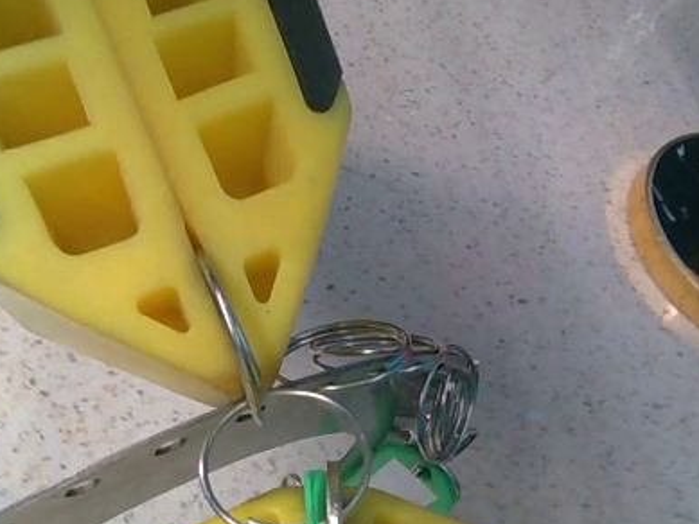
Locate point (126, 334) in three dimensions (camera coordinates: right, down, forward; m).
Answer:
(-0.026, 0.008, 0.080)

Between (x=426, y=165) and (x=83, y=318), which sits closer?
(x=83, y=318)

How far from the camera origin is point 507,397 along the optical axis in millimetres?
346

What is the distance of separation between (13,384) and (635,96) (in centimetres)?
43.6

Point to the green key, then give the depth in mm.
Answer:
(320, 519), 75 mm

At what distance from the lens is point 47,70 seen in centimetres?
7.8

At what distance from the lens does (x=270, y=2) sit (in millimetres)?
87

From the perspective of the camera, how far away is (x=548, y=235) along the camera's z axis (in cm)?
41.1

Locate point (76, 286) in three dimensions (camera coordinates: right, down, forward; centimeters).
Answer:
(-3.1, 0.3, 7.8)

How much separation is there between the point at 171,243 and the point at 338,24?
41.7 centimetres

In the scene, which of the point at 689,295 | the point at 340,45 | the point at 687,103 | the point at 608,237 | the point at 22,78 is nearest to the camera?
the point at 22,78

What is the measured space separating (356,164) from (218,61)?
0.32 m

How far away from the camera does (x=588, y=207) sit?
1.415ft

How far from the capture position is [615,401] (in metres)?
0.36

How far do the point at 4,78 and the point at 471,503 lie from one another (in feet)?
0.93

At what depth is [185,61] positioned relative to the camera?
86 millimetres

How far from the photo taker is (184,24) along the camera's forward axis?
0.272 feet

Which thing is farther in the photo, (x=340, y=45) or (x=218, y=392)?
(x=340, y=45)
